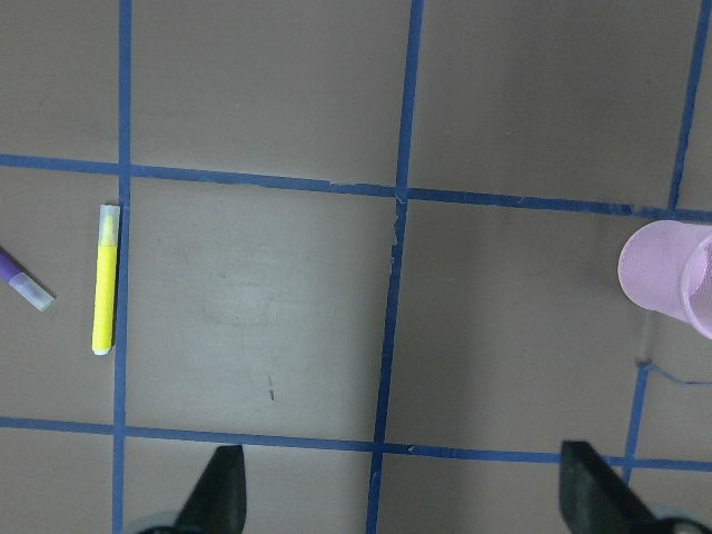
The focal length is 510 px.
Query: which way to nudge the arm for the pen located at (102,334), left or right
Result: left
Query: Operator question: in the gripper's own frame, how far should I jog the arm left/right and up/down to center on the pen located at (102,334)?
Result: left 24.2 cm and down 3.3 cm
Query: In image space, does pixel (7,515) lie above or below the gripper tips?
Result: below
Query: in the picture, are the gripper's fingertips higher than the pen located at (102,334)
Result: no
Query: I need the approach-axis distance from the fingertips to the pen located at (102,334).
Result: around 29.9 cm
